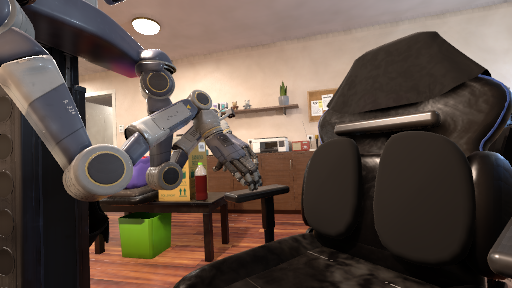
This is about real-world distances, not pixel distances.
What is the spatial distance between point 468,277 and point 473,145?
12.17 inches

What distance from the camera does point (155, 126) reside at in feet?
1.65

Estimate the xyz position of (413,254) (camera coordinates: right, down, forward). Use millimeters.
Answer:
(370, 259, 542)

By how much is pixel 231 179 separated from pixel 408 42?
2.61 m

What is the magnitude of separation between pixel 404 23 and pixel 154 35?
10.809 ft

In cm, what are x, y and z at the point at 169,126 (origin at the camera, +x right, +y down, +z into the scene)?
(-19.7, -4.0, 52.4)

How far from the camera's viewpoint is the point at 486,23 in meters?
2.80

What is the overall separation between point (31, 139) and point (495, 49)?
4226mm

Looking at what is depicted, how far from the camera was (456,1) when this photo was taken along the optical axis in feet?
8.80

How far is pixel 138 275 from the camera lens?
1.62 m

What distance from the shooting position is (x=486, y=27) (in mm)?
2800

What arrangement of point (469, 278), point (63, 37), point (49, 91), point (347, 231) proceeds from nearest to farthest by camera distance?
point (49, 91) → point (469, 278) → point (63, 37) → point (347, 231)

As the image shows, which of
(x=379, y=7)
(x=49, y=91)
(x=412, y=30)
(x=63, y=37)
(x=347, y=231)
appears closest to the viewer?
(x=49, y=91)

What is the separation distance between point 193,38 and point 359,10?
2151 mm

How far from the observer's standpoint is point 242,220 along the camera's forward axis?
2808 mm

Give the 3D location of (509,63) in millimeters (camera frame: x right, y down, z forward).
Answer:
(3009, -955, 2737)

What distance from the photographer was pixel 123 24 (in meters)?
2.77

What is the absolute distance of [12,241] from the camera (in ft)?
1.71

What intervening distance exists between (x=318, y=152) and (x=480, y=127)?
0.43 m

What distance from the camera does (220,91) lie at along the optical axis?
3.64 meters

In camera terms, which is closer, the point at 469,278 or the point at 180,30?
the point at 469,278

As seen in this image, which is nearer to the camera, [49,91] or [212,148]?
[49,91]

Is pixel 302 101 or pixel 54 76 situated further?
pixel 302 101
